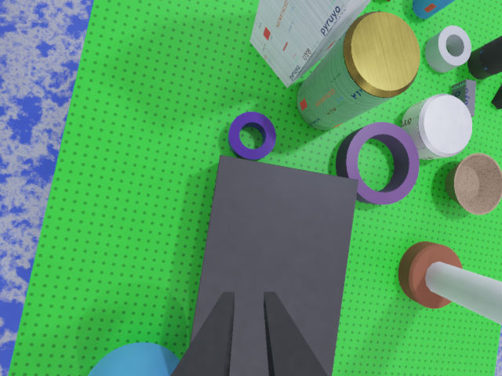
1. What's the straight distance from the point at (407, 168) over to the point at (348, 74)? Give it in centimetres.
Roughly 18 cm.
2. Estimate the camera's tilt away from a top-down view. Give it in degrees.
Roughly 10 deg.
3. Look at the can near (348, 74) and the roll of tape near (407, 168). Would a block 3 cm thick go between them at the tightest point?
Nope.
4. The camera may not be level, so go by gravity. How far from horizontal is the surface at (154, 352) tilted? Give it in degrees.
Roughly 90 deg.
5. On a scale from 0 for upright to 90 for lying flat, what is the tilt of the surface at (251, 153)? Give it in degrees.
Roughly 90 deg.
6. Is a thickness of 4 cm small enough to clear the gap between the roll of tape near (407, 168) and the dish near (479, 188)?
Yep.
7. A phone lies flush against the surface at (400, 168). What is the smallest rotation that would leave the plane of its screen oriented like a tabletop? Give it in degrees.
Roughly 90 deg.
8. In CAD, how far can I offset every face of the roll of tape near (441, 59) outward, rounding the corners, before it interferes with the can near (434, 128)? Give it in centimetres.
Roughly 5 cm.
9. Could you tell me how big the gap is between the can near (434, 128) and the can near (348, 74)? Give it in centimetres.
Roughly 8 cm.
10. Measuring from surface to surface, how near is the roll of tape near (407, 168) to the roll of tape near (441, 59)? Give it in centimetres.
Roughly 13 cm.
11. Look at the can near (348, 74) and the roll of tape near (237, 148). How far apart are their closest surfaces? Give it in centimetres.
Roughly 4 cm.
